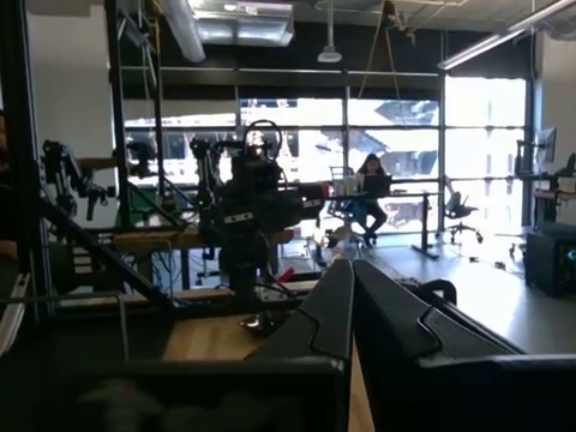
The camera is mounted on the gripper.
Q: which of the point at x=456, y=276 and the point at x=222, y=223 does the camera see from farther away
A: The point at x=456, y=276
Q: From where the camera sits, does the point at x=46, y=90 lie nearer than the point at x=245, y=269?
A: No
Q: What depth would a depth sensor at the camera report for the point at x=507, y=29? Measure in m.
A: About 4.00 meters
Q: Could you estimate how far the point at x=240, y=23 is from the camera? Measure in m.
A: About 3.93 meters
Q: need distance the point at x=456, y=276 to the point at x=245, y=269
Measure in m.
A: About 3.54 meters
Q: Estimate the distance from the camera to the point at x=574, y=139. Measure in m.
A: About 4.24 meters
